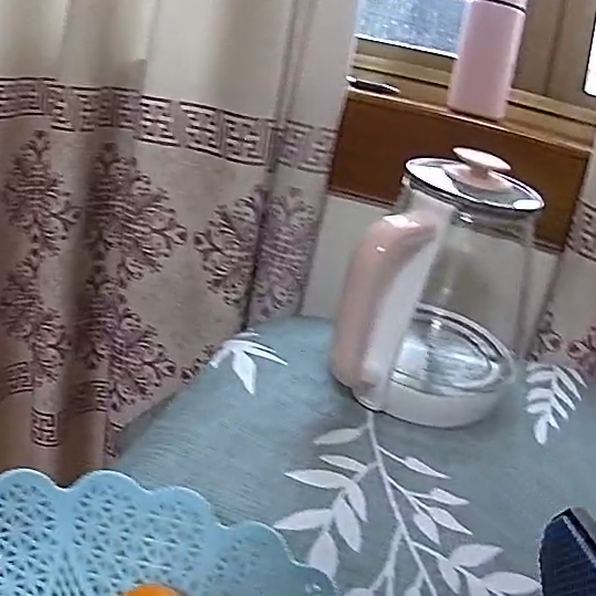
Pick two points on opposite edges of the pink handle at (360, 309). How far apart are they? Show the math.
True size ≈ 12.6 cm
Edge pixels: (331, 369), (410, 213)
Size in the image = √((410 - 331)² + (369 - 213)²) = 175 px
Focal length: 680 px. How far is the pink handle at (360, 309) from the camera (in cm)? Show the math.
Distance = focal length × true size / size in the image = 680 × 12.6 / 175 = 49.0 cm
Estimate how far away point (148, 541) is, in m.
0.322
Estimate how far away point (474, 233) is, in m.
0.492
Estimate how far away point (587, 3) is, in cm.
71.1
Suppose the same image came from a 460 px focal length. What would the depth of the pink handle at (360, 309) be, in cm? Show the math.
Distance = focal length × true size / size in the image = 460 × 12.6 / 175 = 33.1 cm
